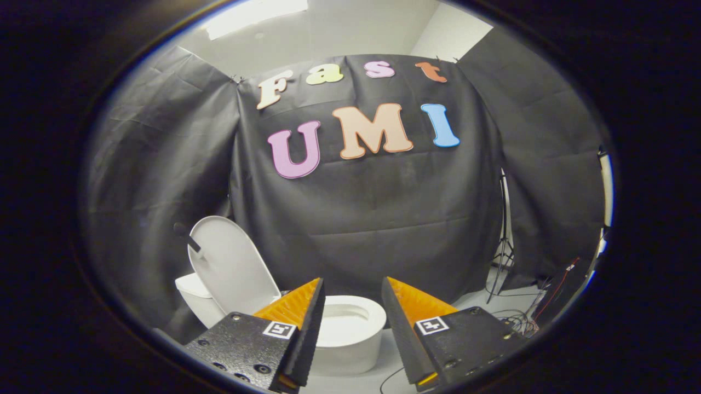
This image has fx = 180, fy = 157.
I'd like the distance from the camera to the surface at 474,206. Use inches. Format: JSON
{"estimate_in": 30.4}

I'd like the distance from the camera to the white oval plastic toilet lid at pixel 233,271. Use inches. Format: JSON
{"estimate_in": 17.7}

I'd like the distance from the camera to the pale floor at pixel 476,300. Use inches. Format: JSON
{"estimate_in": 30.2}

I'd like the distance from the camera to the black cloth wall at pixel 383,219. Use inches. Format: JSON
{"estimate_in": 30.7}

